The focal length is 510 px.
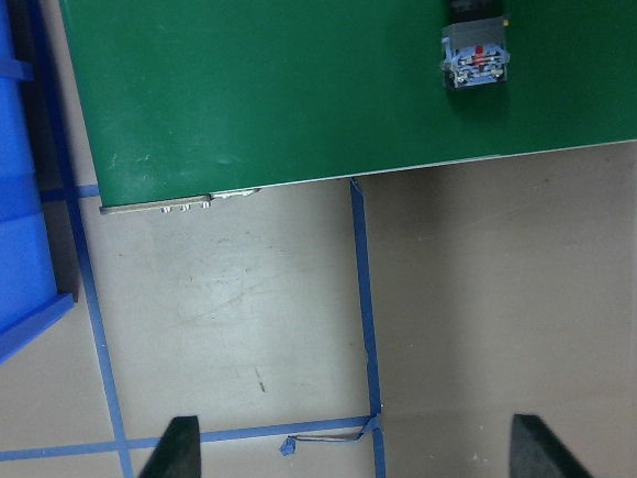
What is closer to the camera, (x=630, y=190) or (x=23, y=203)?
(x=23, y=203)

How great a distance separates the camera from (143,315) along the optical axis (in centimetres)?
45.2

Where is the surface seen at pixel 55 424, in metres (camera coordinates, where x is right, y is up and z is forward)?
(-0.244, -0.173, 0.472)

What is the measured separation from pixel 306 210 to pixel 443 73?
15.7 cm

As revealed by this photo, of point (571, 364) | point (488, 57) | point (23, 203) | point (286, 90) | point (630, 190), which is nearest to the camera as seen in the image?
point (488, 57)

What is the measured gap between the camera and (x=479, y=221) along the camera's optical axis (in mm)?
438

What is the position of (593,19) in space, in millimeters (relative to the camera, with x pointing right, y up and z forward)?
(184, 147, 339)

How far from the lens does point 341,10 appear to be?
338mm

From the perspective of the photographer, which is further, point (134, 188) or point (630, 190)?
point (630, 190)

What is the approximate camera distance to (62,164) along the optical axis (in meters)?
0.425

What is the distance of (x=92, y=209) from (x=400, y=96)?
0.889ft

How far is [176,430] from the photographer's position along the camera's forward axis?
5.29 inches

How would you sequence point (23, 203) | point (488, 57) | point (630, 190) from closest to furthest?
point (488, 57), point (23, 203), point (630, 190)

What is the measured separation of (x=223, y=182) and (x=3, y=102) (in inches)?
7.14

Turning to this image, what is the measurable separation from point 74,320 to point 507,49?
0.412m

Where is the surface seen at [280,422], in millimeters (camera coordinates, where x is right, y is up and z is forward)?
(-35, -171, 474)

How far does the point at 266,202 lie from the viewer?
0.433 meters

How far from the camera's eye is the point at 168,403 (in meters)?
0.469

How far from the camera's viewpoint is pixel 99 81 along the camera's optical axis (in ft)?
1.133

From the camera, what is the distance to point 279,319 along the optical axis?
454mm

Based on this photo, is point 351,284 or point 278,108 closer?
point 278,108

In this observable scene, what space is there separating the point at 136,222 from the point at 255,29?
194 millimetres

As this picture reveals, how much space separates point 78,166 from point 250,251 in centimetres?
15.9
